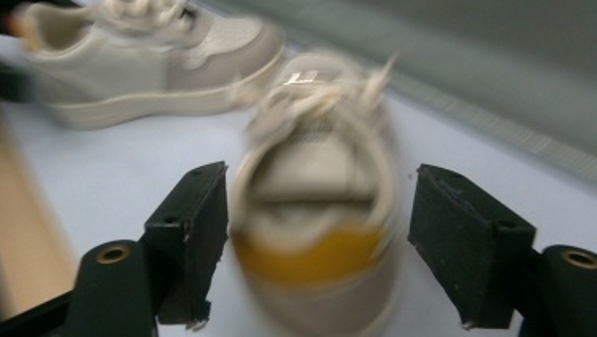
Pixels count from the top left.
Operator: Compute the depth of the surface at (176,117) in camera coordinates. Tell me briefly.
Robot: Approximately 23.2 cm.
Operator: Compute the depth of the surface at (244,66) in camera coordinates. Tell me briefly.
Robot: Approximately 21.6 cm.
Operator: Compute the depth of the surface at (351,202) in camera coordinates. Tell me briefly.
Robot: Approximately 10.6 cm.
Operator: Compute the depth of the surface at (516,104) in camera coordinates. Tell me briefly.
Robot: Approximately 20.4 cm.
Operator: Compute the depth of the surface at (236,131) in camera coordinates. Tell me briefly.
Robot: Approximately 21.8 cm.
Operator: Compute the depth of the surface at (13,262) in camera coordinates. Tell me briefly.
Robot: Approximately 18.6 cm.
